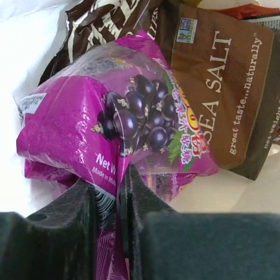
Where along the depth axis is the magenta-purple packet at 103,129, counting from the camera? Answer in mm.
117 mm
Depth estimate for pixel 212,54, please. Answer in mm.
265 mm
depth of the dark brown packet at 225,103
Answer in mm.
265 mm
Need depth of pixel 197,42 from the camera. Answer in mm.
266 mm
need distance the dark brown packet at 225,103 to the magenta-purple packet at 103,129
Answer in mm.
184 mm
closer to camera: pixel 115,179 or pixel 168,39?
pixel 115,179
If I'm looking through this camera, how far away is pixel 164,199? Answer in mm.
172 mm
